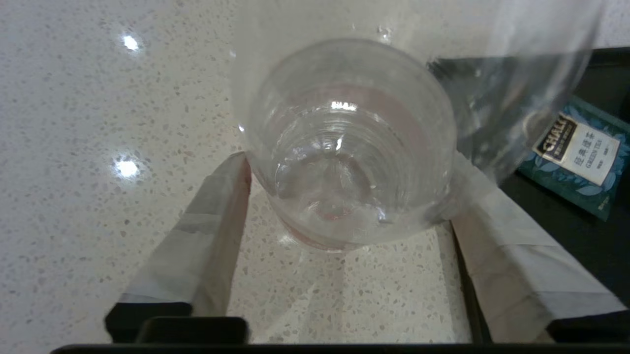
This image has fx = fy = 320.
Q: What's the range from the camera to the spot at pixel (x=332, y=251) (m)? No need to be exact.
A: 0.21 m, roughly.
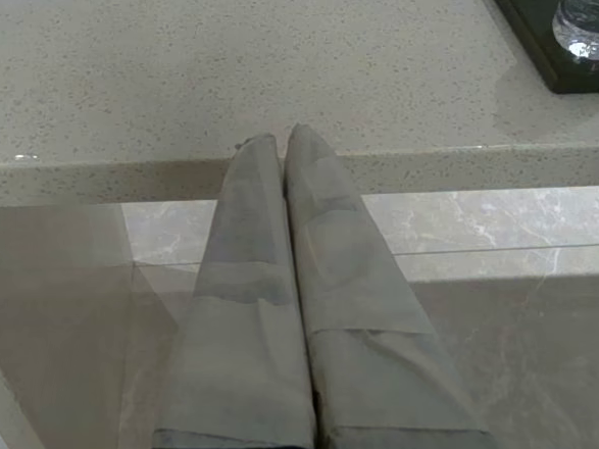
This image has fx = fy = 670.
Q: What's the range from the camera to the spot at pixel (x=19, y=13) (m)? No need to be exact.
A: 0.53 m, roughly.
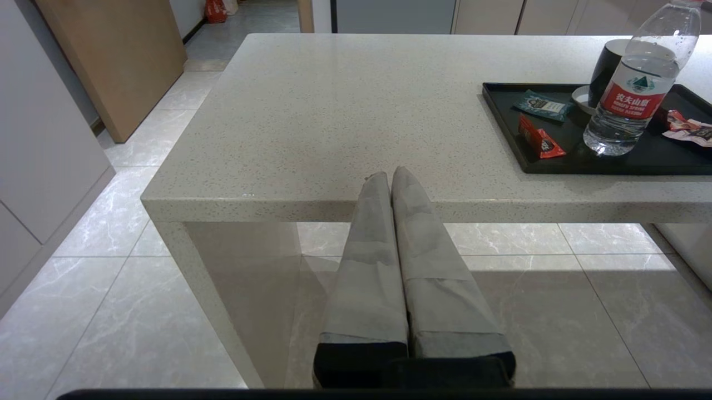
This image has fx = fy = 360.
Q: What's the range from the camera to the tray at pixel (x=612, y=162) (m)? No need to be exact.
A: 0.49 m, roughly.
